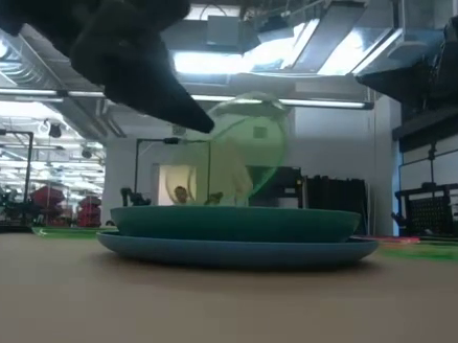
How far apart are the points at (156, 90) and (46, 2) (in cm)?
11.2
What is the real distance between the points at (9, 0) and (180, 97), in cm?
16.6
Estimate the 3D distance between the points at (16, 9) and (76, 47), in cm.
12.9
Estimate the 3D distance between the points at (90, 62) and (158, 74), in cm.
8.2
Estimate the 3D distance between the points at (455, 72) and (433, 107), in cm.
14.8
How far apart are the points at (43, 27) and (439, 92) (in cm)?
39.8
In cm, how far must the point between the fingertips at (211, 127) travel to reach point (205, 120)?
1.0
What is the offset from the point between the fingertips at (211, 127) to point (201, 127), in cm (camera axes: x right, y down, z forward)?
-0.9, 0.1, -0.6
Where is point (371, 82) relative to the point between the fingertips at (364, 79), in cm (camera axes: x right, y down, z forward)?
0.5, 0.6, -1.0
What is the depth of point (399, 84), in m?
0.444
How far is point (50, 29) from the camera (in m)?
0.288
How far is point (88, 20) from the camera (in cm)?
21.8
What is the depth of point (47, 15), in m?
0.282
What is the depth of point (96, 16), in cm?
21.4
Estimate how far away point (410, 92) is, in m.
0.434
